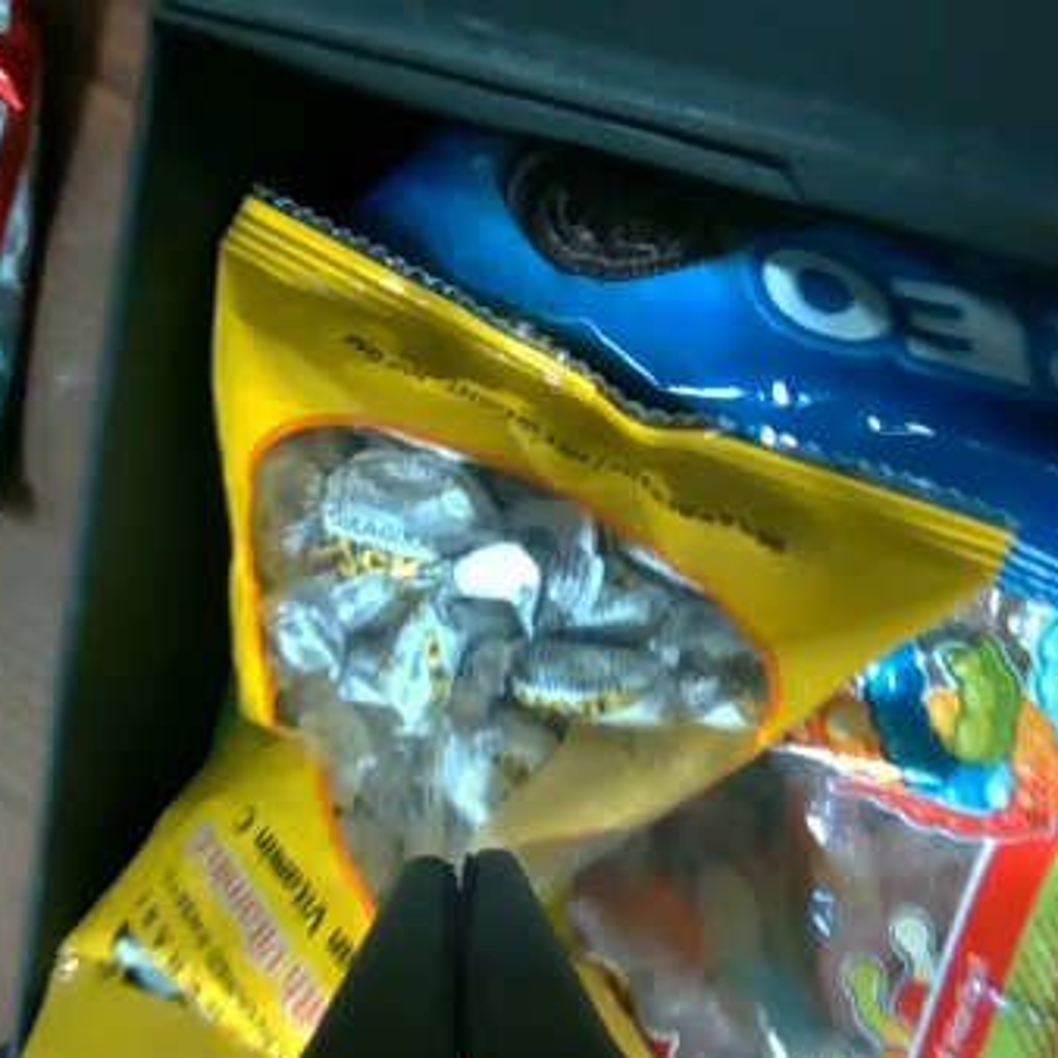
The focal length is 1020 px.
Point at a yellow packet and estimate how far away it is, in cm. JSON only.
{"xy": [561, 593], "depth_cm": 14.2}
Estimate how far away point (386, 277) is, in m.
0.14
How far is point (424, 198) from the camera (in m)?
0.15
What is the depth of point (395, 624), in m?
0.15
